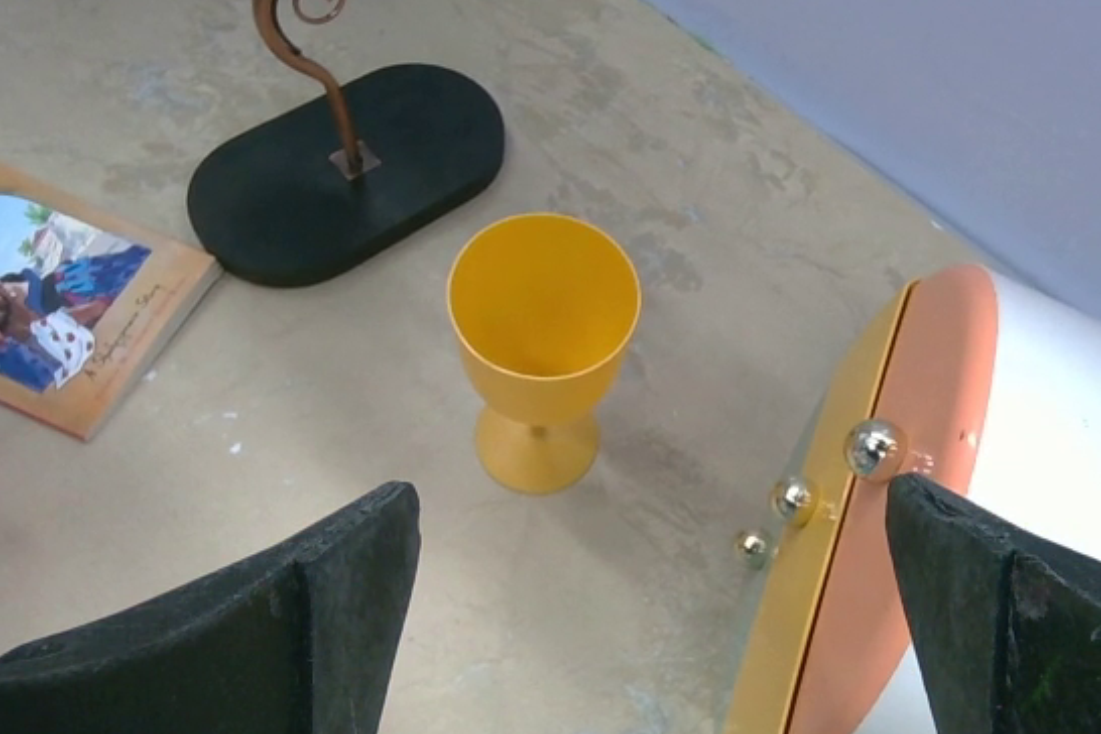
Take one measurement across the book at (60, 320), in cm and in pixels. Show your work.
Real size ≈ 13.4 cm
Endpoints: (20, 412), (107, 215)
Size in pixels = √((107 - 20)² + (412 - 215)²) = 215 px
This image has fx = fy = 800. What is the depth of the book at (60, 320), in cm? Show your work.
Depth = focal length · real size / size in pixels = 800 · 13.4 / 215 = 49.9 cm
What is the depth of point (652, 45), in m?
0.645
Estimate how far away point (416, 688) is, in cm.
42.0
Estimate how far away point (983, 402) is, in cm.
24.7
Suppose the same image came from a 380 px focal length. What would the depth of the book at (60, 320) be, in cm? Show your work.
Depth = focal length · real size / size in pixels = 380 · 13.4 / 215 = 23.7 cm
